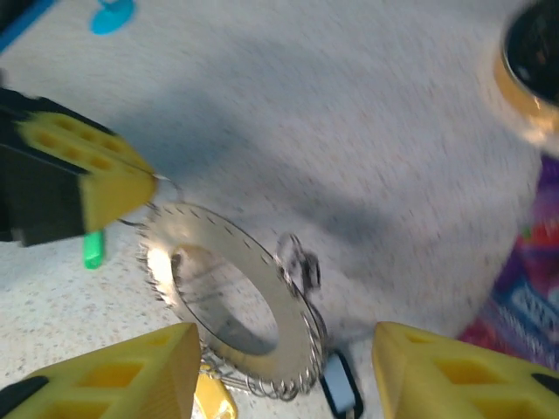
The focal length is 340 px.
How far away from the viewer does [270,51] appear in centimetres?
37.7

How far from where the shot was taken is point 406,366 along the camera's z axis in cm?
6.9

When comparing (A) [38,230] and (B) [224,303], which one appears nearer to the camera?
(A) [38,230]

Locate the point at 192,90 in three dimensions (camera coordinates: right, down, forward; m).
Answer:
(-0.099, -0.138, 0.383)

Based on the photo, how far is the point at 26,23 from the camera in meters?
0.56

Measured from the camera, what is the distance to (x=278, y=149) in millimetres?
320

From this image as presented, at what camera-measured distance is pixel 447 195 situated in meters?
0.26

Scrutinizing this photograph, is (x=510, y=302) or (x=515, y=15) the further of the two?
(x=515, y=15)

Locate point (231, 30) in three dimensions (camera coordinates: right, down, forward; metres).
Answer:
(-0.060, -0.221, 0.410)

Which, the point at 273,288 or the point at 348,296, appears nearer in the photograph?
the point at 273,288

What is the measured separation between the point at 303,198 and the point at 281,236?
38 millimetres

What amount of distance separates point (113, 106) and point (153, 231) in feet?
0.91

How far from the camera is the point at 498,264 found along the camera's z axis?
0.768 feet

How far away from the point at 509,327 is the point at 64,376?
223 millimetres

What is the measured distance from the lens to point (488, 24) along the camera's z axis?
31.8 centimetres

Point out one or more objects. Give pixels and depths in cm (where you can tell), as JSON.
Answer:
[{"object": "blue key", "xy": [340, 384], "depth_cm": 22.8}, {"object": "yellow key", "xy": [214, 397], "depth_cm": 24.1}, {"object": "ring", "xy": [236, 292]}]

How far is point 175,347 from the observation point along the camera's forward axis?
76 mm

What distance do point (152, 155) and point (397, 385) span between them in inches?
13.35
